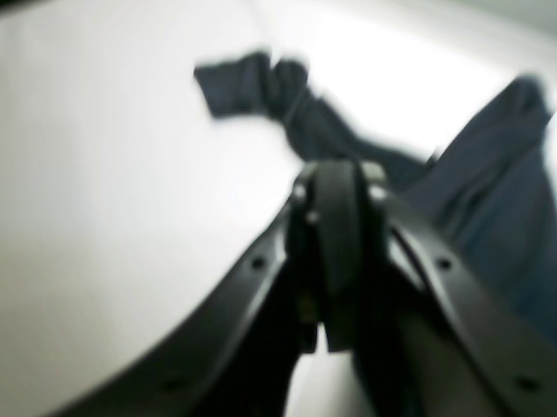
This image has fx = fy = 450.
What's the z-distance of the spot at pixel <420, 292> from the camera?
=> Around 7.9 cm.
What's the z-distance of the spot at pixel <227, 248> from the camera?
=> Around 36.2 cm.
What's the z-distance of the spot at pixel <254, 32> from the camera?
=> Around 60.9 cm.
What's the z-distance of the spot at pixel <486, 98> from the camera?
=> Around 52.0 cm.
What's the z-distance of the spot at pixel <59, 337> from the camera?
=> Around 31.3 cm.
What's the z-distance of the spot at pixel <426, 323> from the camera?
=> Around 7.7 cm.
